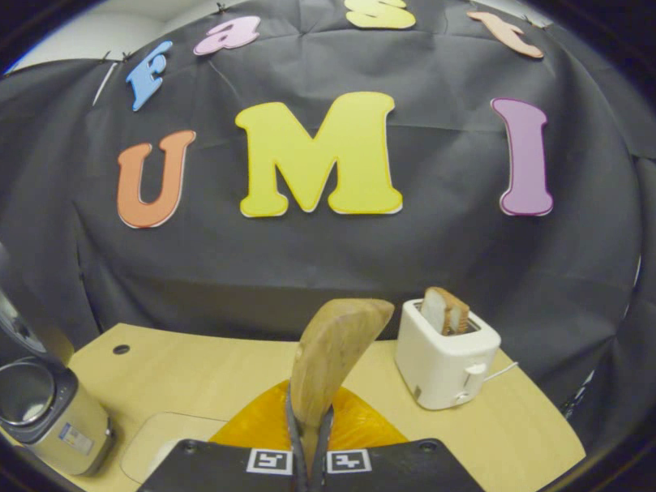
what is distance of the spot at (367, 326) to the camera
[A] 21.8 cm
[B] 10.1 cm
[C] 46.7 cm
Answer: B
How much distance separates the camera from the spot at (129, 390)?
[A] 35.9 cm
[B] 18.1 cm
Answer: A
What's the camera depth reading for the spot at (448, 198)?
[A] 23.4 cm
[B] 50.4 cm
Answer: B
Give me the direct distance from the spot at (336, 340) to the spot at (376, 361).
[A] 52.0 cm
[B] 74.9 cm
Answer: A
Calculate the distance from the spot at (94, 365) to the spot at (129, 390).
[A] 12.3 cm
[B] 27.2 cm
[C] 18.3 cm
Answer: C
